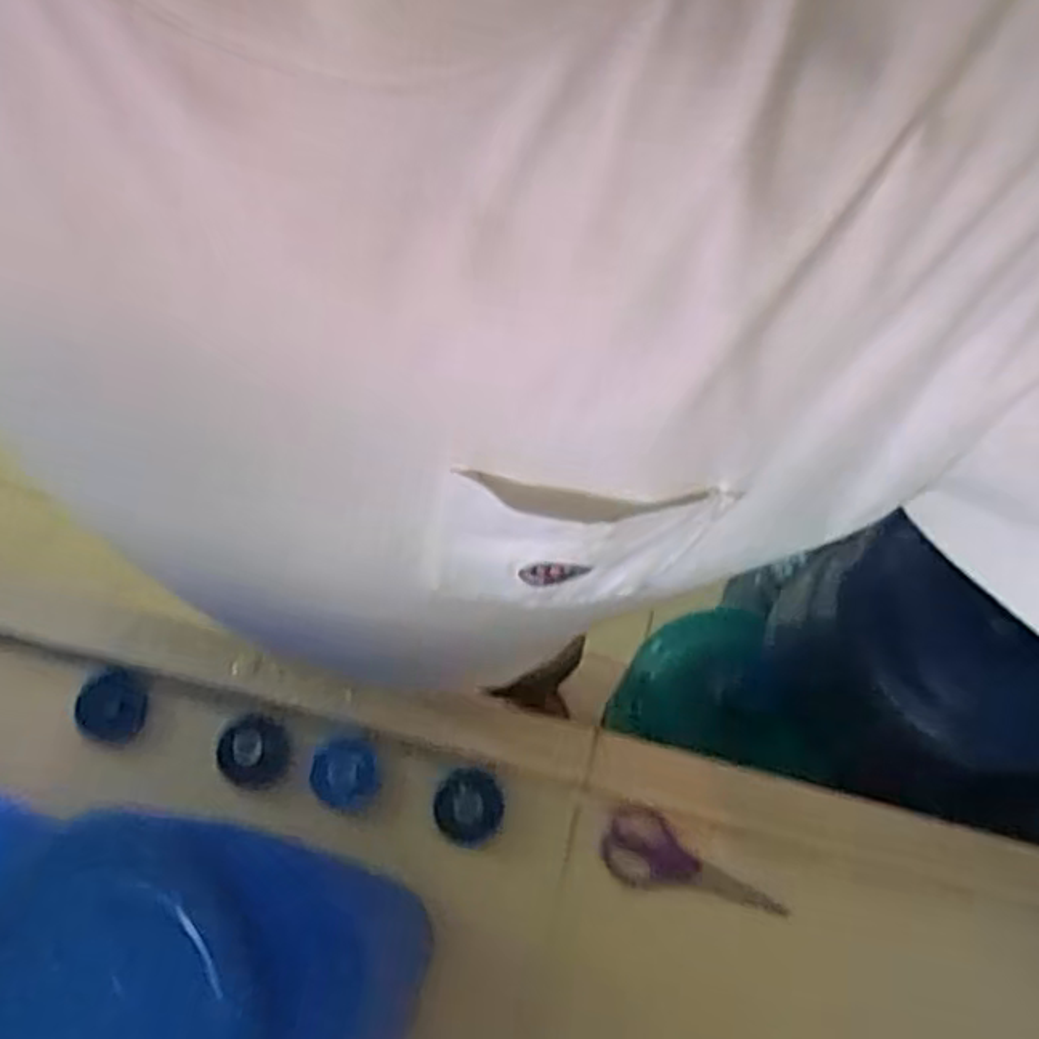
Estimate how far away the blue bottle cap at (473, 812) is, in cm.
72.6
